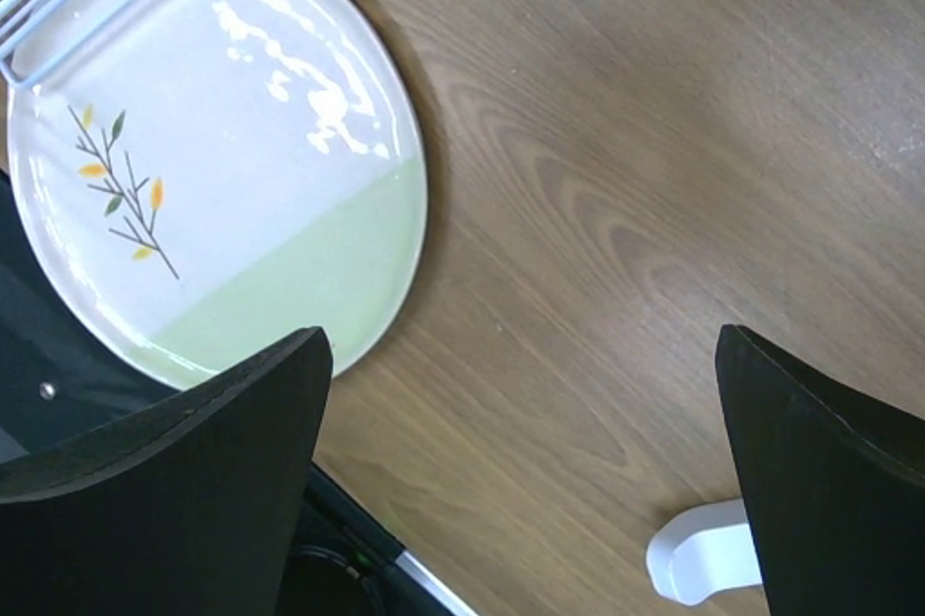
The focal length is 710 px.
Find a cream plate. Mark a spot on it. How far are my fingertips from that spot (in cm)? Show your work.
Where the fingertips would meet: pixel (518, 344), depth ≈ 14.9 cm
Cream plate: pixel (219, 169), depth ≈ 31.6 cm
Ahead = object depth - fingertip depth = 31.6 - 14.9 = 16.7 cm
Right of the fingertips ≈ -14.1 cm
Down from the fingertips ≈ -5.6 cm
Distance = √(ahead² + right² + down²) = √(16.7² + (-14.1)² + (-5.6)²) = 22.6 cm
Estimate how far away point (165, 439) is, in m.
0.090
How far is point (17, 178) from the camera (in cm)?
33.4
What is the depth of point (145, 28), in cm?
30.7
